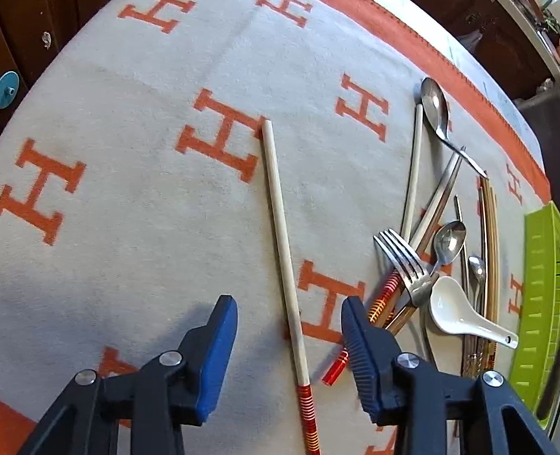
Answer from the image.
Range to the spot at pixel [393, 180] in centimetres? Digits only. 19.9
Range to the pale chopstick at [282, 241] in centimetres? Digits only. 15.7
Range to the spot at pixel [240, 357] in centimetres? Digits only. 13.7
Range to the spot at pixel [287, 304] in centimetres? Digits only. 15.2
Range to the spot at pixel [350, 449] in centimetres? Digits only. 14.7
